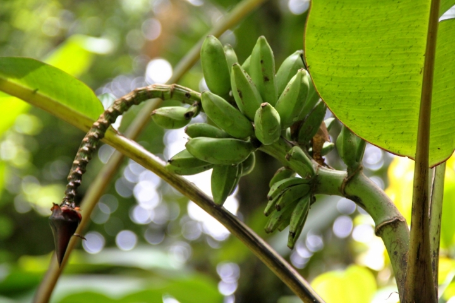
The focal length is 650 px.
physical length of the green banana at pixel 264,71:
10 centimeters
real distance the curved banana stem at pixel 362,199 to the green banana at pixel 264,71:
23 centimeters
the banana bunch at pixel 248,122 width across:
24 centimeters
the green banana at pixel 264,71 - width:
4 centimeters
